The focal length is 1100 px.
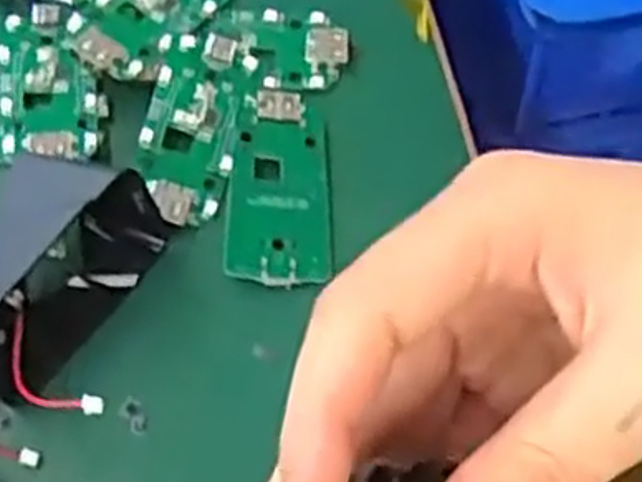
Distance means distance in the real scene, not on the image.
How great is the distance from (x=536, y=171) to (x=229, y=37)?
6.53 inches

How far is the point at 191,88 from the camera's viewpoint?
0.349m

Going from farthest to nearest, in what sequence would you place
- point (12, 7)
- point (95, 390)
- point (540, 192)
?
point (12, 7) > point (95, 390) > point (540, 192)

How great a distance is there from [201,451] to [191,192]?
80 millimetres

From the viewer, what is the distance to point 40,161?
0.313 m

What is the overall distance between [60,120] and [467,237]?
176 millimetres

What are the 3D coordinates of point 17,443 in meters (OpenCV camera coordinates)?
(-0.087, 0.057, 0.310)

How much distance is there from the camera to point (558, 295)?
0.709ft

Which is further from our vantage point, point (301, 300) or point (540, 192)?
point (301, 300)

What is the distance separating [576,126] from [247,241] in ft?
1.145

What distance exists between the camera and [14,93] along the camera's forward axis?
1.131 feet

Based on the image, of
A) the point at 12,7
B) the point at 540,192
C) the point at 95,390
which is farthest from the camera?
the point at 12,7

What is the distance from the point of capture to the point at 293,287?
1.081 feet

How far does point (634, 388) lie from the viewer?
204 mm

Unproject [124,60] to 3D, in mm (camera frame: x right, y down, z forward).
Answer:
(-62, -57, 345)

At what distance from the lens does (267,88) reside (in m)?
0.353

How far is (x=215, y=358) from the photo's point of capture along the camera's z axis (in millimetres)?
323

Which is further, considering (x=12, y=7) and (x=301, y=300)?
(x=12, y=7)

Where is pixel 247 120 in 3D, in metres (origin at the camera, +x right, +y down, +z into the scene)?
(-0.024, -0.038, 0.347)

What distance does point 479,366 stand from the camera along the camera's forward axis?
240mm

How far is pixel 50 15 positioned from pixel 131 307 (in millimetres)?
107

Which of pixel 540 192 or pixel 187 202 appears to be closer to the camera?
pixel 540 192
